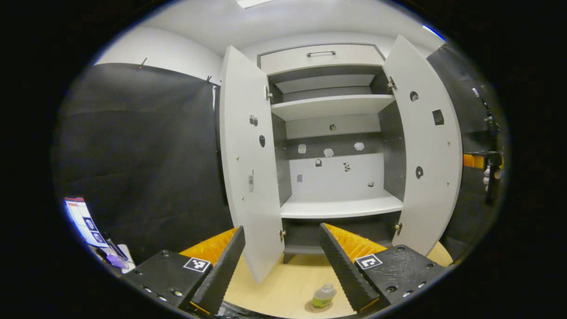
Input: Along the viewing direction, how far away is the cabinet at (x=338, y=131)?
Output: about 71.6 centimeters
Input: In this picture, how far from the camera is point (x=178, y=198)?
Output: about 82.5 centimeters
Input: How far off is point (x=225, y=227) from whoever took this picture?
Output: about 112.2 centimeters
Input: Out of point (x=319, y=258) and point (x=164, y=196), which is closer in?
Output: point (x=319, y=258)
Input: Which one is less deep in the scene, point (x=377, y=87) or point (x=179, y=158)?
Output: point (x=377, y=87)
